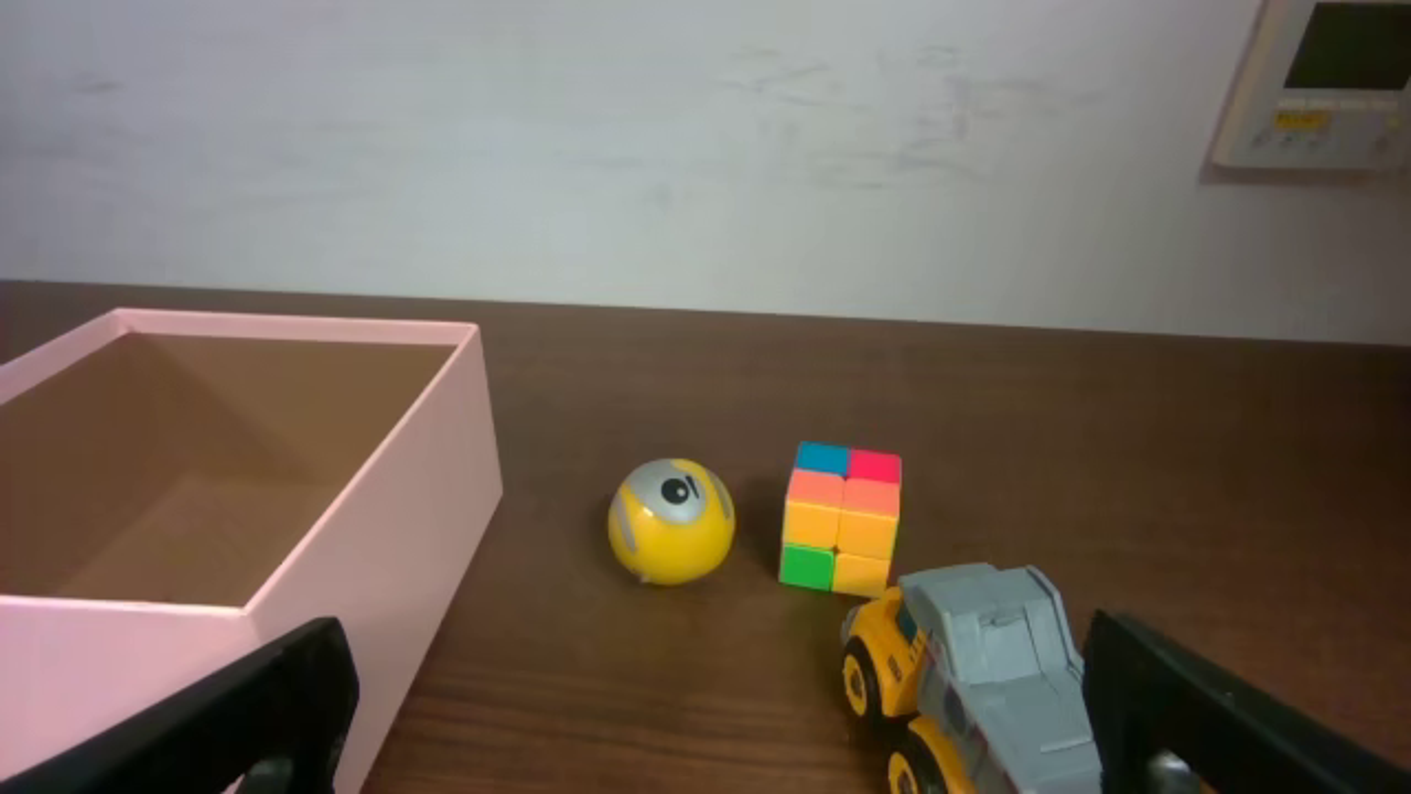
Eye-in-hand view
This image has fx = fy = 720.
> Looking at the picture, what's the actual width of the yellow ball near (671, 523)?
0.057 m.
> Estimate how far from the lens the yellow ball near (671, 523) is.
0.304 m.
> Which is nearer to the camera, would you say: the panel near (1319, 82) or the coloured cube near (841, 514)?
The coloured cube.
